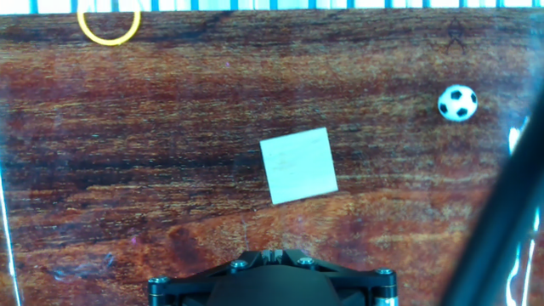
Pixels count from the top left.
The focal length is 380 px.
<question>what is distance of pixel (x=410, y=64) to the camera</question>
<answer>407 millimeters.</answer>
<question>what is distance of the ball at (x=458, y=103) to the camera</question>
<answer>377 millimeters.</answer>
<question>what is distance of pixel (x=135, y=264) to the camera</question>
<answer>404 millimeters.</answer>
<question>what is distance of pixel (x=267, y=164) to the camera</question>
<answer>346 millimeters.</answer>
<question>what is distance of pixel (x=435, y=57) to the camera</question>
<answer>408 millimeters.</answer>
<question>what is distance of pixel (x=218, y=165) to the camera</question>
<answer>403 millimeters.</answer>
